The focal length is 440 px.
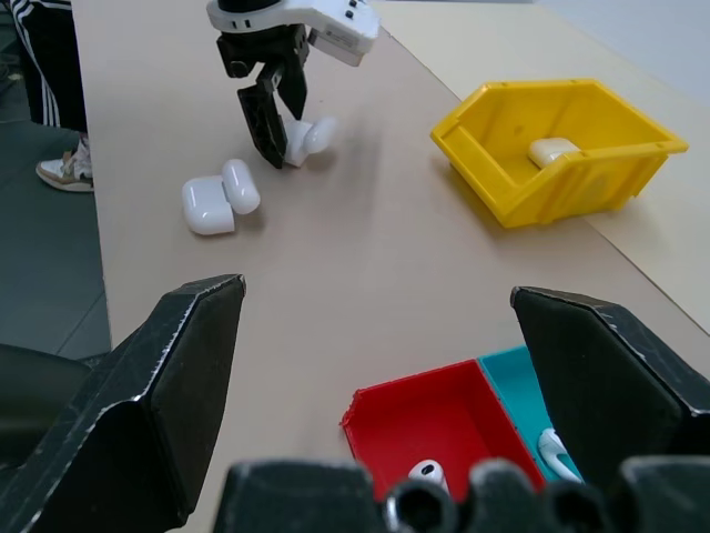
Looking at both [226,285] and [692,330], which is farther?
[692,330]

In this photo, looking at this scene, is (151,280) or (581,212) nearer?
(151,280)

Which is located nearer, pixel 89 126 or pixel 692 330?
pixel 692 330

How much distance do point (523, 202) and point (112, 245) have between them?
0.294 m

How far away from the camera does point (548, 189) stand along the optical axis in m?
0.335

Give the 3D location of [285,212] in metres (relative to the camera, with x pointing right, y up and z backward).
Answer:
(-0.049, 0.040, -0.338)

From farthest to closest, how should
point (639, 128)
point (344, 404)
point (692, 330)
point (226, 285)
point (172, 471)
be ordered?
point (639, 128), point (692, 330), point (344, 404), point (226, 285), point (172, 471)

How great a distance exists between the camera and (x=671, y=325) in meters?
0.311

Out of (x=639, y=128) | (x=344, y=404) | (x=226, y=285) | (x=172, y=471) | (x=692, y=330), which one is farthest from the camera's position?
(x=639, y=128)

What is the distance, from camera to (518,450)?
20.9 cm

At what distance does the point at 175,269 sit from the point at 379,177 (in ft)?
0.621

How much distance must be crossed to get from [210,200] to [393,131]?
8.35 inches

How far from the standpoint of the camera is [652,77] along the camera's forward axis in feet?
2.129

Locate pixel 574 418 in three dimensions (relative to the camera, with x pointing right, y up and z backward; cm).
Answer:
(4.0, -2.7, -7.7)

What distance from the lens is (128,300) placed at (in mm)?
263

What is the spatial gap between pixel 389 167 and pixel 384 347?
19.2cm

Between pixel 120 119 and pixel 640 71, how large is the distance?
2.407 feet

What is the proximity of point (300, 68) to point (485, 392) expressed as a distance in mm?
268

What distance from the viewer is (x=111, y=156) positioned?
0.356m

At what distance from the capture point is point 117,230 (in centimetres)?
30.1

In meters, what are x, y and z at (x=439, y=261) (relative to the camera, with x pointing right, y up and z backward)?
(0.066, 0.002, -0.324)

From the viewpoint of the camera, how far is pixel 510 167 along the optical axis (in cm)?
42.5

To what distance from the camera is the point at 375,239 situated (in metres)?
0.331
